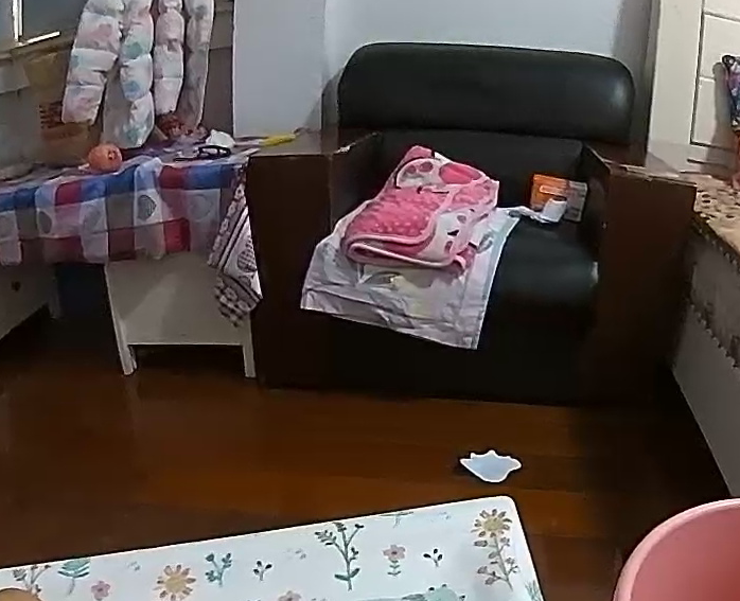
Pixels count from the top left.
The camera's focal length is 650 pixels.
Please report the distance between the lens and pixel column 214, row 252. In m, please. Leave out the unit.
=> 1.42
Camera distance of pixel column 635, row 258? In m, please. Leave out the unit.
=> 1.25
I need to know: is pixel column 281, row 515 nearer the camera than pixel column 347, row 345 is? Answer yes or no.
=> yes
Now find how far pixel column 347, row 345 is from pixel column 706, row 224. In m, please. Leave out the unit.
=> 0.80
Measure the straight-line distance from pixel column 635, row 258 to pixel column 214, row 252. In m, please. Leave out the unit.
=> 0.88
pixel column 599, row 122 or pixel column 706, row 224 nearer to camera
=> pixel column 706, row 224
